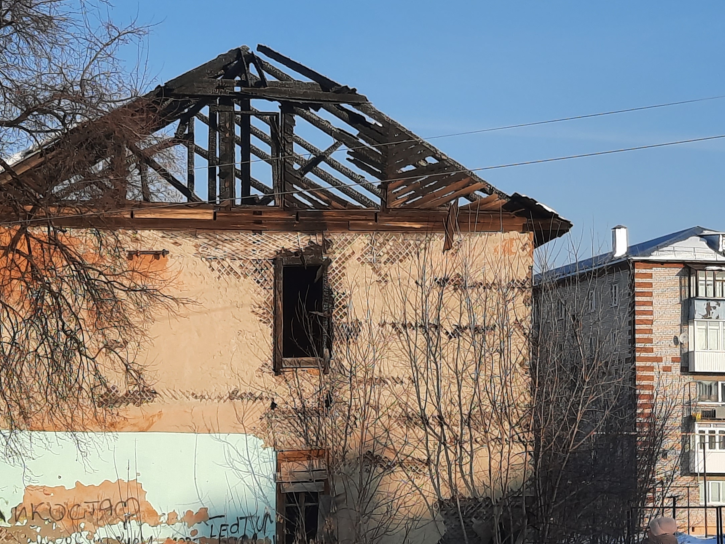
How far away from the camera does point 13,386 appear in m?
19.4

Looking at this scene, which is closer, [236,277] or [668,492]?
[236,277]

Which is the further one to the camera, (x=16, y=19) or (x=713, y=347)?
(x=713, y=347)

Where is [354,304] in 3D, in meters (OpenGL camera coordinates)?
(-0.13, -0.55, -20.67)

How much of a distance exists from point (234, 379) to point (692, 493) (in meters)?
43.1

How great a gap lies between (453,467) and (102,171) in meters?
7.58

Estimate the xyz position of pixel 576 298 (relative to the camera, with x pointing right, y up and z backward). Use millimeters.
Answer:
(4421, -547, -25082)

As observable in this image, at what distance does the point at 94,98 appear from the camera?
18.3 meters

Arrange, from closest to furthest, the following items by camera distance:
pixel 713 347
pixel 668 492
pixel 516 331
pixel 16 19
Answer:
pixel 16 19 < pixel 516 331 < pixel 668 492 < pixel 713 347

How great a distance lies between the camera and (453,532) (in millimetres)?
20422

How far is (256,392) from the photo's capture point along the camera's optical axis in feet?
66.3

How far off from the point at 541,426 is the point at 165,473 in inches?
253

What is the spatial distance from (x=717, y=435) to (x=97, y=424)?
4660 cm

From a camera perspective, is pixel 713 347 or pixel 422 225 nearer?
pixel 422 225

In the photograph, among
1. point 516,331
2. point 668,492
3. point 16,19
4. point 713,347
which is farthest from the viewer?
point 713,347

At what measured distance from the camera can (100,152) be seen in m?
19.0

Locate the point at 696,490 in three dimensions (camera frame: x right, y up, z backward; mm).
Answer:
(16234, -10623, -58351)

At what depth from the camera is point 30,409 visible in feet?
63.9

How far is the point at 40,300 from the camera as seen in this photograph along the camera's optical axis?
1881 centimetres

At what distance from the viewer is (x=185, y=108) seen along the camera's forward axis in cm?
2167

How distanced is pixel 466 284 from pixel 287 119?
4.35 meters

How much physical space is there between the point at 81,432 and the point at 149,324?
81.7 inches

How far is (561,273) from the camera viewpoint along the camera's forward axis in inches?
1034
